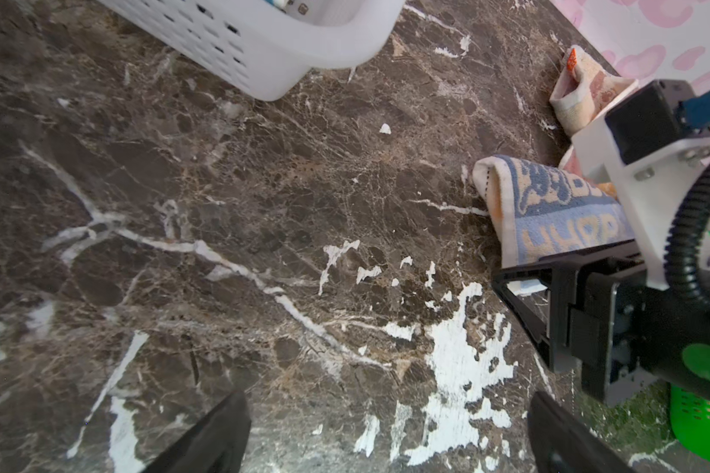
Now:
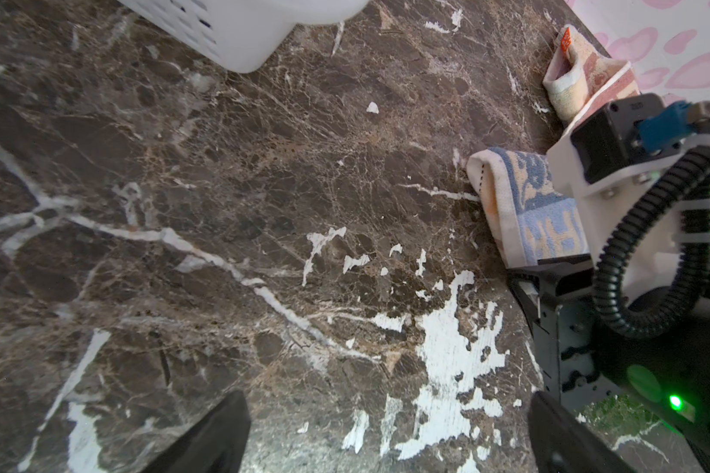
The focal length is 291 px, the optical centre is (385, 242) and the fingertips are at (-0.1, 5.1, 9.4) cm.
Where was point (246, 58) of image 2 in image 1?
[272, 89]
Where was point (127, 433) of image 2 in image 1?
[160, 427]
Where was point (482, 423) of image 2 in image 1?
[490, 433]
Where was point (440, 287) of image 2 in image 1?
[449, 298]
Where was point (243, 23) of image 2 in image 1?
[272, 62]
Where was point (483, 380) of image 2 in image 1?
[491, 390]
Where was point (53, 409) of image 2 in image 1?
[98, 402]
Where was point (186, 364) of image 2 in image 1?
[213, 366]
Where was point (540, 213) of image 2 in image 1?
[544, 219]
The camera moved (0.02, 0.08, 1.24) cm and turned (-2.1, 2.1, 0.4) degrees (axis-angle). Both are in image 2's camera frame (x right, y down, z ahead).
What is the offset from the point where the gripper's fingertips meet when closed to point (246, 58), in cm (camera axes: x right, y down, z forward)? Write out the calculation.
Same point in image 1: (272, 89)
Lens distortion: small
Corrected for the turn = (272, 89) rotated by (2.1, -2.1, -0.4) degrees = (256, 73)
Shift in y = 73 - 58 = 15 px
Pixels from centre = 73 - 242 = -169 px
Depth = (focal length × move down - pixels from centre × move ahead) / shift = (291 × 0.08 - (-169) × 1.24) / 15 = (23.28 - (-209.56)) / 15 = 232.84 / 15 = 15.5 cm
Right of the camera ≈ -7.4 cm
Down from the camera ≈ -9.2 cm
Offset = (right, down, depth) - fingertips = (-7.4, -9.2, 15.5) - (-0.1, 5.1, 9.4) = (-7.3, -14.3, 6.1) cm
Between the fingers? no
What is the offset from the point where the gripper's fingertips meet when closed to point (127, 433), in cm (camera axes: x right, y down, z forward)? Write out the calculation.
Same point in image 1: (160, 427)
Lens distortion: small
Corrected for the turn = (160, 427) rotated by (2.1, -2.1, -0.4) degrees = (149, 419)
Shift in x = 149 - 127 = 22 px
Pixels from centre = 149 - 385 = -236 px
Depth = (focal length × move right - pixels from centre × move ahead) / shift = (291 × 0.02 - (-236) × 1.24) / 22 = (5.82 - (-292.64)) / 22 = 298.46 / 22 = 13.6 cm
Right of the camera ≈ -12.1 cm
Down from the camera ≈ 8.4 cm
Offset = (right, down, depth) - fingertips = (-12.1, 8.4, 13.6) - (-0.1, 5.1, 9.4) = (-12.0, 3.3, 4.2) cm
Between the fingers? no
